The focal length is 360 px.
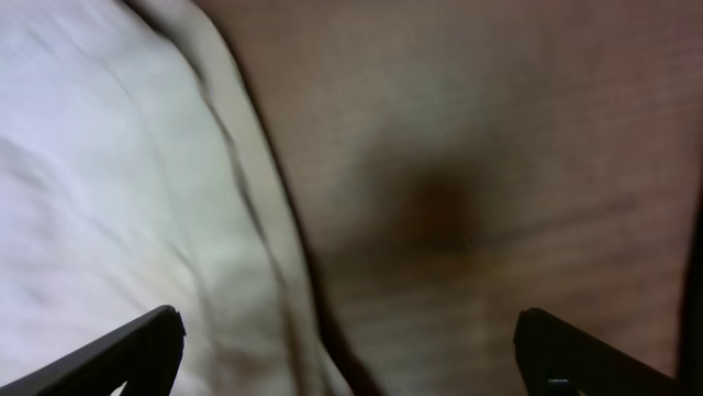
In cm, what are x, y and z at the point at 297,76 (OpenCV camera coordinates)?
(-1.9, -4.4, 13.1)

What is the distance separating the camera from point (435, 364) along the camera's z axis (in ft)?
0.427

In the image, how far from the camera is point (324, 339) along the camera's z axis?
0.445 ft

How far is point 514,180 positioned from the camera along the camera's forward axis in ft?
0.400

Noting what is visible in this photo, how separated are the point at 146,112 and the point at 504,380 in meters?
0.169

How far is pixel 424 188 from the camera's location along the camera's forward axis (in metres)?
0.127

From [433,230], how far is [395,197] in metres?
0.018

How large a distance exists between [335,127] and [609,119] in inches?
3.61

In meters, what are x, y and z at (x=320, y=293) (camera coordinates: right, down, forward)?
(-0.011, 0.036, 0.135)

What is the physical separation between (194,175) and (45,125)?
7.0 cm

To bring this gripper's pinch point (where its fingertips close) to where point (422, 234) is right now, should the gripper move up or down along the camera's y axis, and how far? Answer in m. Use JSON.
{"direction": "up", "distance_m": 0.021}

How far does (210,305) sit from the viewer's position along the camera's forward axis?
142mm

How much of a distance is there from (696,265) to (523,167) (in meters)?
0.063

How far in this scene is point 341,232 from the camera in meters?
0.132

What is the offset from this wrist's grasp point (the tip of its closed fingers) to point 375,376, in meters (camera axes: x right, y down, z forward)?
(0.010, 0.033, 0.039)

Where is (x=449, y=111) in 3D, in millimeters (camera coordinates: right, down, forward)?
(35, -30, 124)

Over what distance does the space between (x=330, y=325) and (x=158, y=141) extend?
9.8cm

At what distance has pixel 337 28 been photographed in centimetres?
12.7

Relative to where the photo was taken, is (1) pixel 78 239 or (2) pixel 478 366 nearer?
(2) pixel 478 366

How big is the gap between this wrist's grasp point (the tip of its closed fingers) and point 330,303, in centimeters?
4.1

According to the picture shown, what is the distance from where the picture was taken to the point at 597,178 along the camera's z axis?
0.388 feet

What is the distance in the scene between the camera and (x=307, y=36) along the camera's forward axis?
12.9 cm

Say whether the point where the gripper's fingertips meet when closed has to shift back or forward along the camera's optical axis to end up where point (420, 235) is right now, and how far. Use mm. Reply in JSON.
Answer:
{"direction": "forward", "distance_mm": 33}

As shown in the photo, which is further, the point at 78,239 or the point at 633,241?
the point at 78,239
